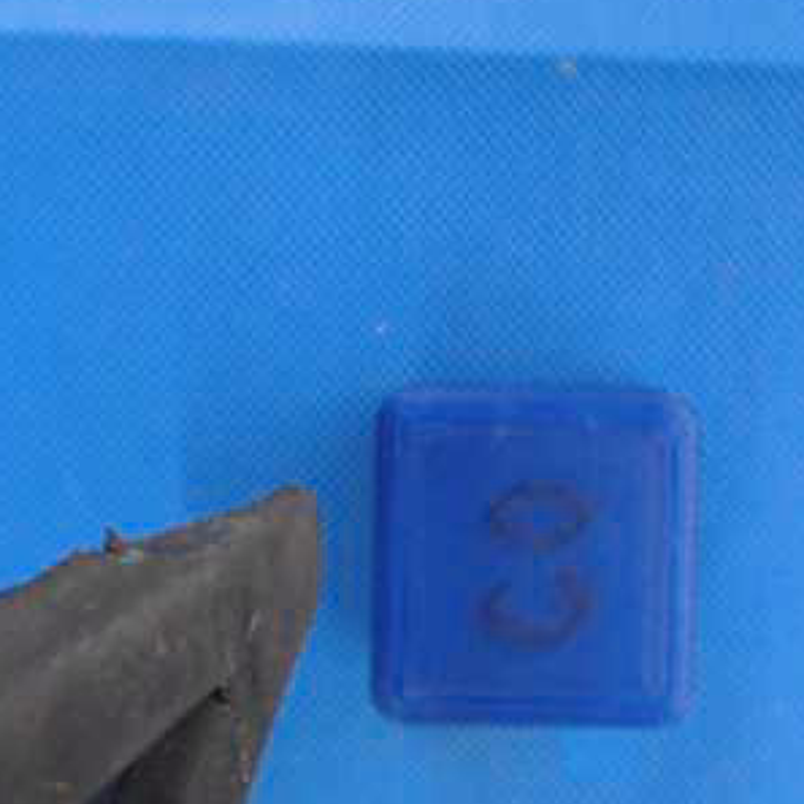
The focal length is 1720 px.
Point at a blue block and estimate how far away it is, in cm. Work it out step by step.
Position in the image: (534, 556)
Opposite edges: (533, 388), (533, 724)
Span in the image = 724 - 388 = 336 px
True span ≈ 3.9 cm
Depth = focal length · true span / span in the image = 1720 · 3.9 / 336 = 20.0 cm
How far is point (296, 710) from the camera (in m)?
0.241
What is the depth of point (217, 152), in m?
0.235
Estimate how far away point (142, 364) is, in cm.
23.6
